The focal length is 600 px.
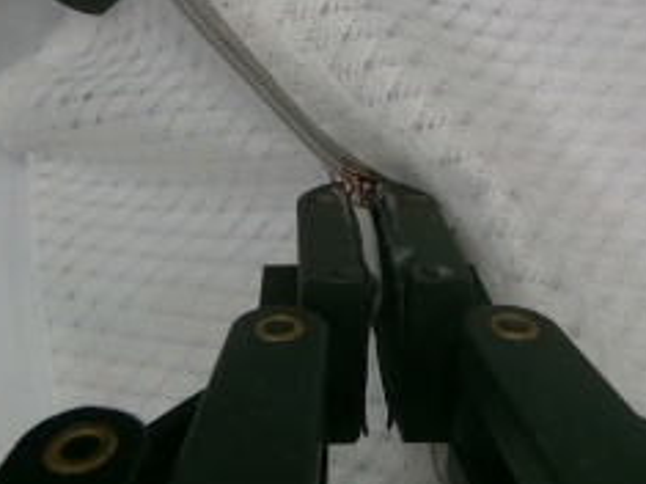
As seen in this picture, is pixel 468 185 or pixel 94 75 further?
pixel 94 75

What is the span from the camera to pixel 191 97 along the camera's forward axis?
0.13m

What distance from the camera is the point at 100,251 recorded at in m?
0.15

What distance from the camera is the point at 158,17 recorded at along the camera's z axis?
12.5cm

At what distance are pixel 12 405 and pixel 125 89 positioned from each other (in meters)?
0.08

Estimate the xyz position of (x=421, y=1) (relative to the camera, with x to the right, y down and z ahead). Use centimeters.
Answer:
(2.2, -5.5, 13.3)

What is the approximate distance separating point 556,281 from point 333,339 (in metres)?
0.04

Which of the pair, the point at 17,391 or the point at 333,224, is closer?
the point at 333,224

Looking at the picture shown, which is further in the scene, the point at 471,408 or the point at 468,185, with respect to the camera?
the point at 468,185

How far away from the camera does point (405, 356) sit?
0.259 feet

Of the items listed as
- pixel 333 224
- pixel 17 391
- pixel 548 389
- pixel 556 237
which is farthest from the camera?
pixel 17 391

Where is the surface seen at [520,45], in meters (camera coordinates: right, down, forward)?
(0.046, -0.046, 0.137)

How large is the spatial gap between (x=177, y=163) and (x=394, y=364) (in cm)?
7.9

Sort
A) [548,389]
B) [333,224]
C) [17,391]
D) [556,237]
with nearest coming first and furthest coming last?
[548,389] → [333,224] → [556,237] → [17,391]

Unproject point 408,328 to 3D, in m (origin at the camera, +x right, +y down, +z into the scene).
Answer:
(0.011, 0.011, 0.078)

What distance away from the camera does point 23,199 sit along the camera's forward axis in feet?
0.52

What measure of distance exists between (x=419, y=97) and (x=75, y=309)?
3.80 inches

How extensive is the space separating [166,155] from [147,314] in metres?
0.04

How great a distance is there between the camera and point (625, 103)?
12.9cm

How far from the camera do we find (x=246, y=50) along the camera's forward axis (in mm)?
101

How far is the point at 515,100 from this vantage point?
0.432 ft

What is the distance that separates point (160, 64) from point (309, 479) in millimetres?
103

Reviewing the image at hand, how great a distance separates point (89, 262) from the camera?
0.482 ft
